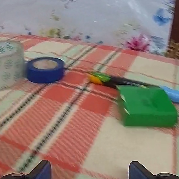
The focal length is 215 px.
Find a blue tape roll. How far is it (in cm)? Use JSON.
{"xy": [45, 69], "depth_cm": 28.1}
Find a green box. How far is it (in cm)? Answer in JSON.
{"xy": [147, 106], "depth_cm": 22.9}
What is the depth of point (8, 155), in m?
0.172
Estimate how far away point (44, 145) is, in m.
0.190
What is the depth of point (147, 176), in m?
0.106
